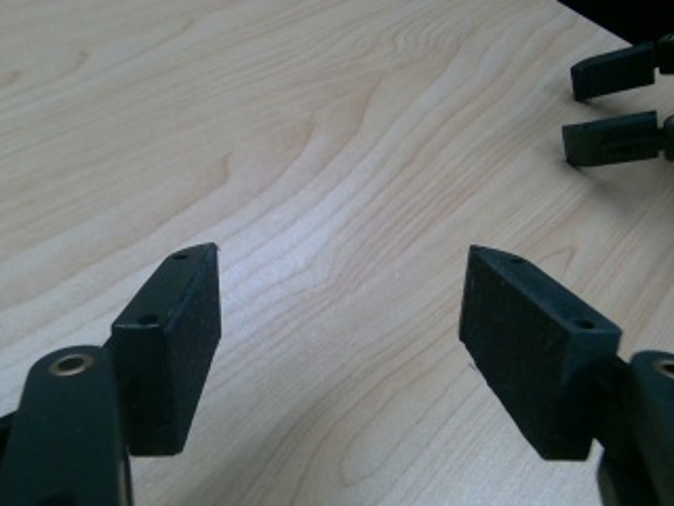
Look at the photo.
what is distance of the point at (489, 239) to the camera 21.2cm
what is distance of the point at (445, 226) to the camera 20.9cm
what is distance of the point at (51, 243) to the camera 15.8cm
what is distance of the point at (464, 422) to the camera 16.1cm
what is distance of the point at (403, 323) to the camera 17.6cm
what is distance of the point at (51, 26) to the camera 22.2cm
